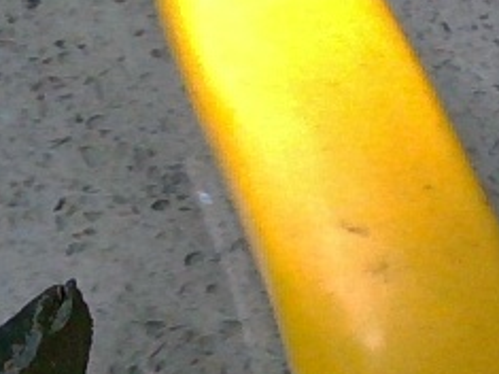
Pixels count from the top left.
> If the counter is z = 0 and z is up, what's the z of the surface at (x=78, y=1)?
0.0cm
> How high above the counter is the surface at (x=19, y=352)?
4.6cm
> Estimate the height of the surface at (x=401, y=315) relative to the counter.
3.4cm
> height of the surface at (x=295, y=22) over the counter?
3.4cm
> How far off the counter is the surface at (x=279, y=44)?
3.4cm
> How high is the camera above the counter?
13.7cm
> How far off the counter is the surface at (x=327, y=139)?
3.4cm
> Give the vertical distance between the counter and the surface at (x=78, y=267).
0.0cm
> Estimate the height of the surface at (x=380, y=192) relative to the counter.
3.4cm
